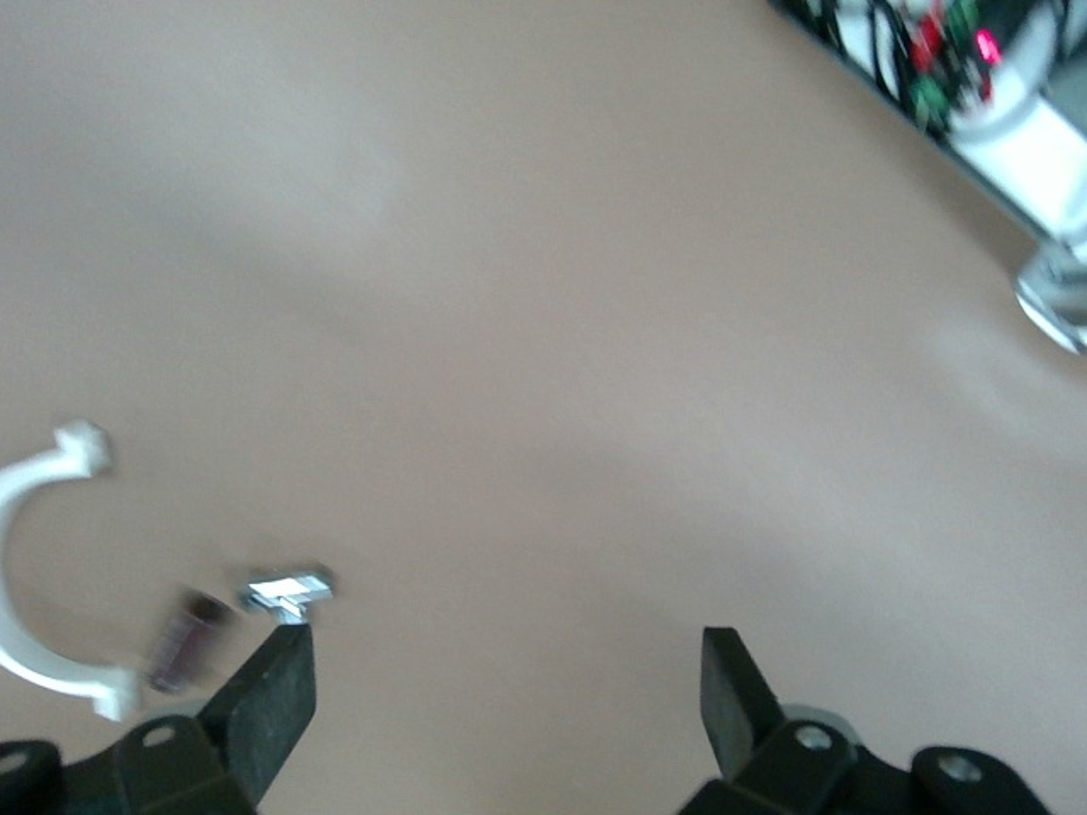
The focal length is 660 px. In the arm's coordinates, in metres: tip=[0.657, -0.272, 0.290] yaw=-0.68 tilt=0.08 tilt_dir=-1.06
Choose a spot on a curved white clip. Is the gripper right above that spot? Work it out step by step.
Curved white clip: pixel (80, 457)
Where the gripper would land: (502, 455)
Offset right in the image ~ -0.272 m
Offset up in the image ~ 0.010 m
Image right, in the arm's axes = (cos(yaw), sin(yaw)) = (cos(-0.68), sin(-0.68)) = (0.778, -0.629)
Image up, in the arm's axes = (-sin(yaw), cos(yaw)) = (0.629, 0.778)
Move = offset right * image right + offset up * image up = -0.272 * (0.778, -0.629) + 0.010 * (0.629, 0.778) = (-0.205, 0.179) m
New position = tip + move = (0.657, -0.272) + (-0.205, 0.179) = (0.452, -0.093) m
Distance to move = sqrt((-0.205)**2 + 0.179**2) = 0.272 m
Lined up (within 0.02 m)? 0.272 >= 0.02, so no
